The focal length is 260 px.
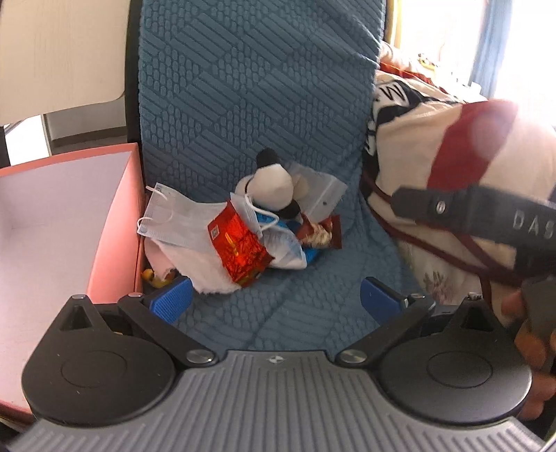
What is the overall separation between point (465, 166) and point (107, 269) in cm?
38.8

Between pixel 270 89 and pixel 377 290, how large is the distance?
0.985 feet

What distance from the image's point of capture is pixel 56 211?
12.23 inches

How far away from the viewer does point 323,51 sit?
1.020ft

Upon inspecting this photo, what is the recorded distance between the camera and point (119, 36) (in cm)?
23.4

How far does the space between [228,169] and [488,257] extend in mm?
355

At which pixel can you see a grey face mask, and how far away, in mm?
[174,219], 326 mm

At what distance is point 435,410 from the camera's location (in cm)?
3.5

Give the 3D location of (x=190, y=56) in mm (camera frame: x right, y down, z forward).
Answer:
(-111, -205, 270)

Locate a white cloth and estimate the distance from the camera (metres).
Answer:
(194,267), 0.283 metres

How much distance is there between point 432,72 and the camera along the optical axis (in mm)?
1750

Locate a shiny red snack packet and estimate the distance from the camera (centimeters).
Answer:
(239, 247), 29.9 centimeters

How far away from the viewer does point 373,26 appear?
303 millimetres

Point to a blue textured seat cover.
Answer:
[243, 104]

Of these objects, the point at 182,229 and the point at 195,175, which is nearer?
the point at 182,229

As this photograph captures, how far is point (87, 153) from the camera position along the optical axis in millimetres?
290

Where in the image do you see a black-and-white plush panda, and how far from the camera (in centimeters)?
(274, 184), 31.7 centimeters

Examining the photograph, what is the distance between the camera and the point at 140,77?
26.3 centimetres

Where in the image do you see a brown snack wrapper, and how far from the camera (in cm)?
(319, 233), 32.9 cm

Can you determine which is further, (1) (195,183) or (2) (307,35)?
(1) (195,183)

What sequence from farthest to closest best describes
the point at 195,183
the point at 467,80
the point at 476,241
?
the point at 467,80, the point at 195,183, the point at 476,241

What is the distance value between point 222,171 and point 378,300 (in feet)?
1.002

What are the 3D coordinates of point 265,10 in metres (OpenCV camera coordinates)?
(-0.017, -0.274, 0.261)
